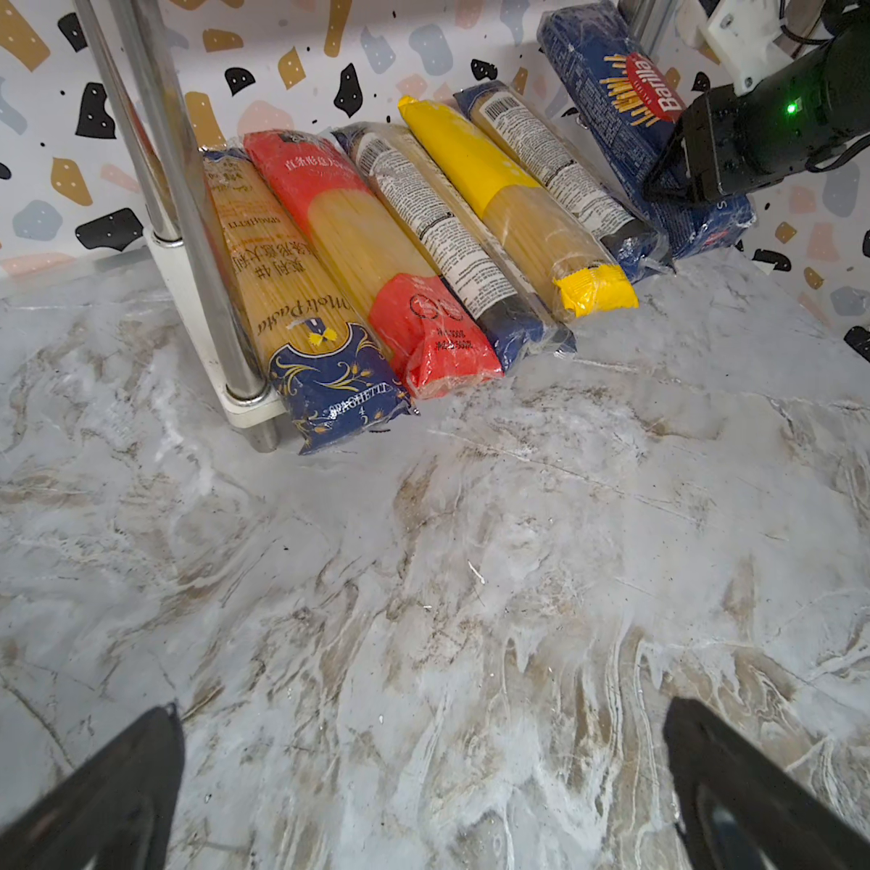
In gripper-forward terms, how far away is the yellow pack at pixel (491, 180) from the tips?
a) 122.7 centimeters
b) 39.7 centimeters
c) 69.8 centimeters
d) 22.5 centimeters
b
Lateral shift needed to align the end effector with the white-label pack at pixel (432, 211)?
Right: 1.0 centimeters.
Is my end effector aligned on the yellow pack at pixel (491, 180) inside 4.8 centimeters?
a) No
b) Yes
a
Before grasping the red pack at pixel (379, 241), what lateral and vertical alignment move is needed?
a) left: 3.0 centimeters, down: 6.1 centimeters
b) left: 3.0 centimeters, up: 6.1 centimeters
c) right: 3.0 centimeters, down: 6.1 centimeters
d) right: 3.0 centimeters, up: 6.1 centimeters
b
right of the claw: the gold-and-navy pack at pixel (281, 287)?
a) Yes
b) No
b
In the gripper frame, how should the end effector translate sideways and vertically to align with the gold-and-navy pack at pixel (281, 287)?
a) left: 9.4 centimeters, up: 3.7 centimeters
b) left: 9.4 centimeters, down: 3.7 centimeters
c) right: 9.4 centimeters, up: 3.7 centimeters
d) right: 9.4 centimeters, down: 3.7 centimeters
a
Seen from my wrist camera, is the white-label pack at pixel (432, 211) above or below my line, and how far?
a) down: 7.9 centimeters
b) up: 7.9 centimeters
b
